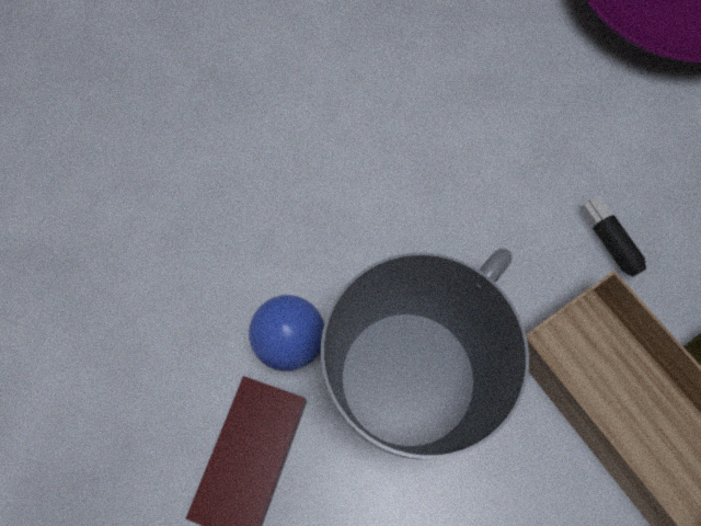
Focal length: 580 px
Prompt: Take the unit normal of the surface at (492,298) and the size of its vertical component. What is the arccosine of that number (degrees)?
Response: 89

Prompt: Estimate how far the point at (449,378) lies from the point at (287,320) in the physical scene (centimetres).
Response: 10.1

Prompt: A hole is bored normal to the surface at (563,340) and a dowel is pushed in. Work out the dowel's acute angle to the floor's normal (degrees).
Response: 0

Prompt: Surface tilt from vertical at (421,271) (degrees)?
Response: 1

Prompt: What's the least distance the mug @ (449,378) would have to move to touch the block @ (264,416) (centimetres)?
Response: 1.7

